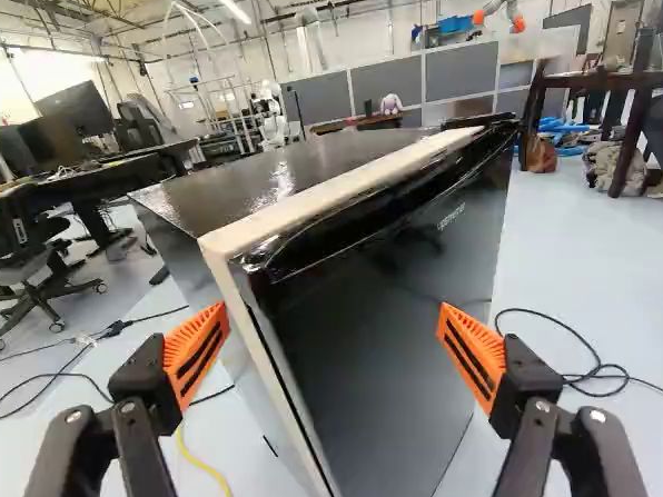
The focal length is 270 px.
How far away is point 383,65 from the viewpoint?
3092 millimetres

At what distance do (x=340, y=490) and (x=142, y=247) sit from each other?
2.870 m

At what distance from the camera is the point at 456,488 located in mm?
619

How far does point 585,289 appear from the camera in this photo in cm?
114.1

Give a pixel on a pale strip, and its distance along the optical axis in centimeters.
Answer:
(300, 211), 20.4 centimeters

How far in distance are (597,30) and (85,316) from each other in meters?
10.126

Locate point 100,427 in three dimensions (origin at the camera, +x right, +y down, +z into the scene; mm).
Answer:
(-90, 70, 100)

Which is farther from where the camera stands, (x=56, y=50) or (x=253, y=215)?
(x=56, y=50)

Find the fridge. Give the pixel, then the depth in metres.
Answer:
[383,365], 0.272 metres

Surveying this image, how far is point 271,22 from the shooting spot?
6.223 metres

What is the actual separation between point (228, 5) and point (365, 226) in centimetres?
720.8

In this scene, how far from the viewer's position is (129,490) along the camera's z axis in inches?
3.00

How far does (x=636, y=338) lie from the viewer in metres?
0.899

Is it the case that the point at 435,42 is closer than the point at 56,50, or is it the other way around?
the point at 435,42

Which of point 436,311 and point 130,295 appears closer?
point 436,311

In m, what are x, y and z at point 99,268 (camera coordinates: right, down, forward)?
(-1.991, 0.175, 2.263)

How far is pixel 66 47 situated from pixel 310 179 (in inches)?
259.40

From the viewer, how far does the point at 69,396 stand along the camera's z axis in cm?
107.4

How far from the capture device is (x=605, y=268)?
123.8cm
